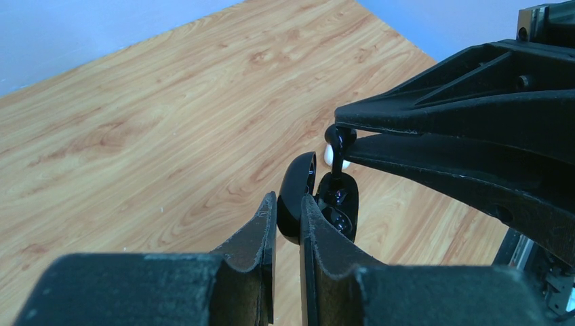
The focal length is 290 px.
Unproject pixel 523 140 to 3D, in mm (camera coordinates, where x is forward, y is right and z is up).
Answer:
(94, 75, 8)

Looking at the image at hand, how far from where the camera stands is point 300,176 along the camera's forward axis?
149 millimetres

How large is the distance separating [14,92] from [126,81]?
0.152 m

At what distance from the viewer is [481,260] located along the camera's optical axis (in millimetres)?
471

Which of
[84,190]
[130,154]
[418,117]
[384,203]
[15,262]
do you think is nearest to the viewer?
[418,117]

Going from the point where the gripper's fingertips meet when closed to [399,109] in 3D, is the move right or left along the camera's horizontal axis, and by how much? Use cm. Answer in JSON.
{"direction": "right", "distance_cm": 5.0}

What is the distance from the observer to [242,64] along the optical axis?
565mm

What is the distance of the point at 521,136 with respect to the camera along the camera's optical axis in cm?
9.4

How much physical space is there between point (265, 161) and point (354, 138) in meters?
0.324

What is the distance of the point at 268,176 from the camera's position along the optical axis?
0.462 metres

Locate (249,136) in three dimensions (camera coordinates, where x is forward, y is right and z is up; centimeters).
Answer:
(49.0, -7.2, 4.8)

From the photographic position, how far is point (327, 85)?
0.587m

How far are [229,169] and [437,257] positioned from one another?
1.155 ft

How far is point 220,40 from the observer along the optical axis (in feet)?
1.914

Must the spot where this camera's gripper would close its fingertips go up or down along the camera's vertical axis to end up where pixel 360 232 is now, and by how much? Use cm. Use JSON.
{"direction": "down", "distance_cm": 8.5}

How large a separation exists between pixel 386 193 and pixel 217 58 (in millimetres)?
397

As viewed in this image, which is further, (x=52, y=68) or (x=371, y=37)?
(x=371, y=37)

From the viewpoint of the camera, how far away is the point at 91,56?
1.604ft

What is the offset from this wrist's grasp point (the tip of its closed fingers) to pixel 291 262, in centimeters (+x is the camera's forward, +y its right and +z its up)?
(25.7, 0.0, -11.6)

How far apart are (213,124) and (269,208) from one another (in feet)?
1.300

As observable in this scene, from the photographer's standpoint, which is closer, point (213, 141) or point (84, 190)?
point (84, 190)

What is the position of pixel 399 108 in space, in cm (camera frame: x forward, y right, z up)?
(13.5, 4.9, 2.6)

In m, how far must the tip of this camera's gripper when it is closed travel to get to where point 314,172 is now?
0.021

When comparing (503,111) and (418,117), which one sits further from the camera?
(418,117)

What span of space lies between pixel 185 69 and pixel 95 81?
0.475 feet

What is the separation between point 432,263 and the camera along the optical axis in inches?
17.73

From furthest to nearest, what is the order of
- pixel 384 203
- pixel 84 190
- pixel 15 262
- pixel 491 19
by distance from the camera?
1. pixel 491 19
2. pixel 384 203
3. pixel 84 190
4. pixel 15 262
